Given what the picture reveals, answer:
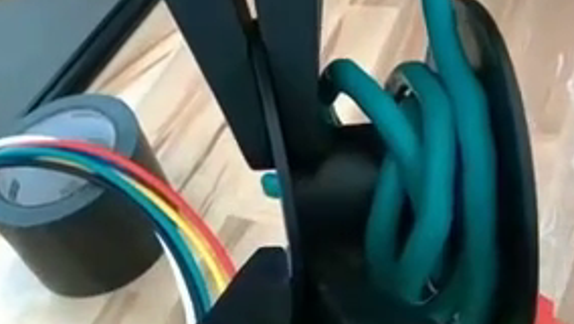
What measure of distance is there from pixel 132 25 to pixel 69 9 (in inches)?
76.55

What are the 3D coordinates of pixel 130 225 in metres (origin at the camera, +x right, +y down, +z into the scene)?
(-0.091, 0.037, 0.371)

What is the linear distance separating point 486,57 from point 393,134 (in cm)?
2.0

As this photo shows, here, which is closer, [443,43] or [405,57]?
[443,43]

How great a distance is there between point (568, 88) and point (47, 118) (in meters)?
0.332

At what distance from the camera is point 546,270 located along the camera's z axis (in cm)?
35.0

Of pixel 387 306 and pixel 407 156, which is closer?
pixel 387 306

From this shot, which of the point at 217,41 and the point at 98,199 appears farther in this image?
the point at 98,199

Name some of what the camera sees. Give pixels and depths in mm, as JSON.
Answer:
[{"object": "grey tape roll", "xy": [71, 191], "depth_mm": 351}]

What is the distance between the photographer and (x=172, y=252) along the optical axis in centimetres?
33.7

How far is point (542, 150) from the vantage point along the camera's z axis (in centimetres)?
40.4

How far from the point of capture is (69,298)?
39.6 centimetres

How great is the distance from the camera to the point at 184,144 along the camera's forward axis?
0.471m

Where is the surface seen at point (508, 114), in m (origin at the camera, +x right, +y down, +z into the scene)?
(0.034, -0.007, 0.106)

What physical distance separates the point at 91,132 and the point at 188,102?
126 mm

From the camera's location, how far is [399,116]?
0.110 m

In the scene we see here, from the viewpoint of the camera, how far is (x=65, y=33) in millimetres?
2243

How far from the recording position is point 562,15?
1.583 ft
